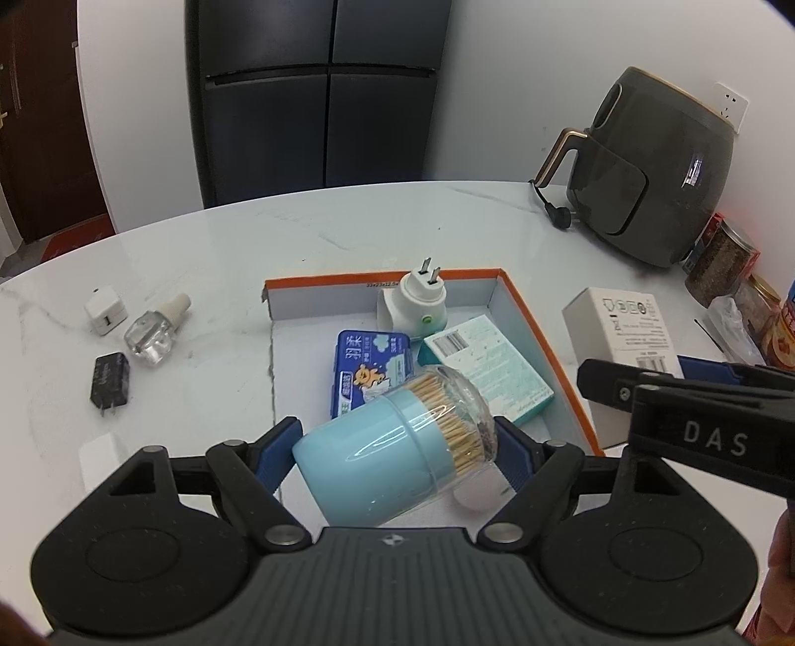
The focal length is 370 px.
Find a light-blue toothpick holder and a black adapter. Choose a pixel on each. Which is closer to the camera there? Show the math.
Light-blue toothpick holder: at (368, 467), depth ~ 11.4 cm
Black adapter: at (111, 383), depth ~ 24.6 cm
Comparison: 11.4 < 24.6
Answer: light-blue toothpick holder
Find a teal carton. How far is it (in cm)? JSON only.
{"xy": [492, 373], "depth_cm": 28.8}
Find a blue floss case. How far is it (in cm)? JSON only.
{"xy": [370, 368], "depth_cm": 27.5}
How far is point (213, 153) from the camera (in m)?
1.001
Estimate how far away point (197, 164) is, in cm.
98.3
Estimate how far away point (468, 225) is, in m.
0.496
